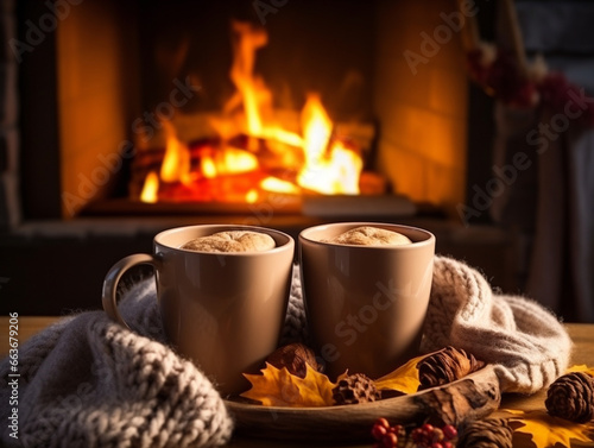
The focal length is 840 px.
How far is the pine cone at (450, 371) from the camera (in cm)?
65.6
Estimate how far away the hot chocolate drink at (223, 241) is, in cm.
68.5
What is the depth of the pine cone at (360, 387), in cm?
62.2
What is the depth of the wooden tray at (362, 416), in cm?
60.1
